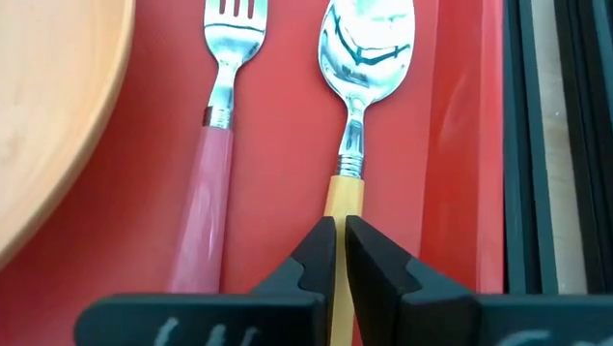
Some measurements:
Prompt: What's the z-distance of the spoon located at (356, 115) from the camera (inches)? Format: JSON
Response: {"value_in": 4.6}

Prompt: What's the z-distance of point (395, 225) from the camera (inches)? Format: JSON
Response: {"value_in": 4.5}

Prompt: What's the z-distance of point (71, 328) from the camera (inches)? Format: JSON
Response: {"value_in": 3.7}

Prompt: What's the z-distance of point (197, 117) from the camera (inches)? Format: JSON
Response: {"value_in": 4.5}

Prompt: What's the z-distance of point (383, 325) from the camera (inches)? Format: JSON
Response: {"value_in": 2.6}

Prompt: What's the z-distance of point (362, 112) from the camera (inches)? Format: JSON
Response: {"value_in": 4.6}

